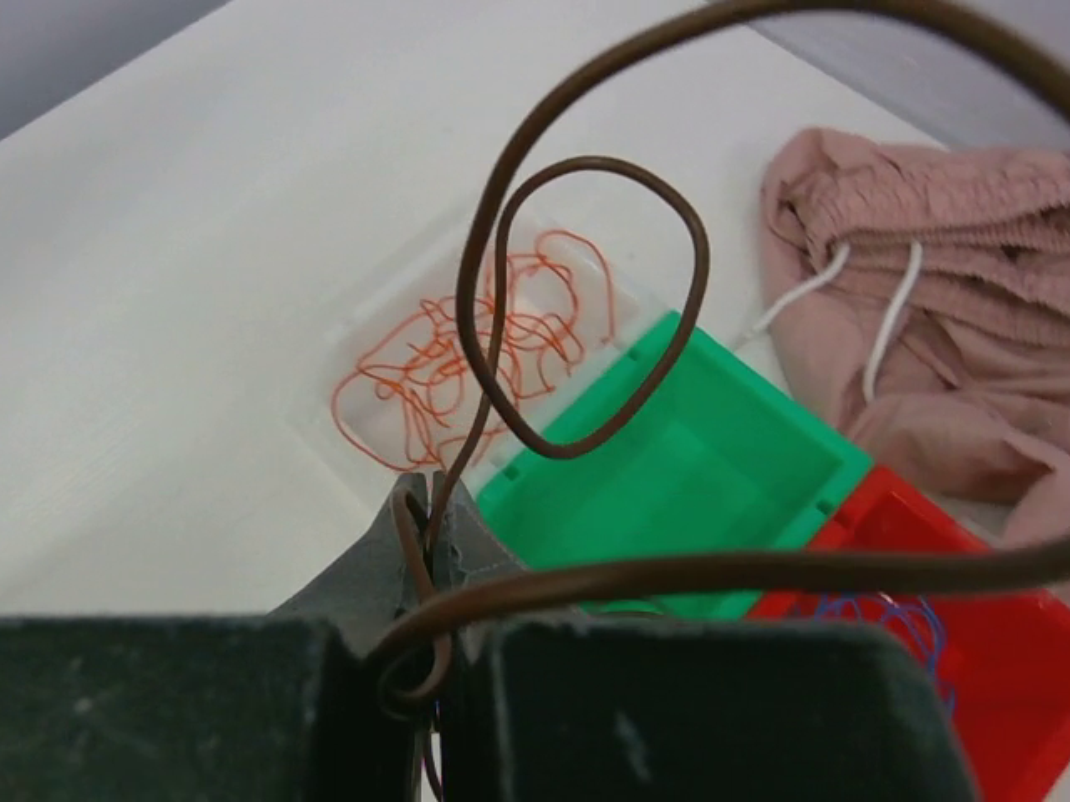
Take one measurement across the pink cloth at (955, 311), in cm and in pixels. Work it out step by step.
Physical span ≈ 19.0 cm
Edges: (955, 154), (955, 495)
Span in the image = 495 - 154 = 341 px
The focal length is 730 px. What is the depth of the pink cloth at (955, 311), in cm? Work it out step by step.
Distance = focal length * physical span / span in the image = 730 * 19.0 / 341 = 40.7 cm
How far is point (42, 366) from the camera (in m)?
0.48
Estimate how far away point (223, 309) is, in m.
0.49
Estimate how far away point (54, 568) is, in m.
0.42
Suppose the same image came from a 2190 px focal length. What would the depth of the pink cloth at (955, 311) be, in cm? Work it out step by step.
Distance = focal length * physical span / span in the image = 2190 * 19.0 / 341 = 122.0 cm
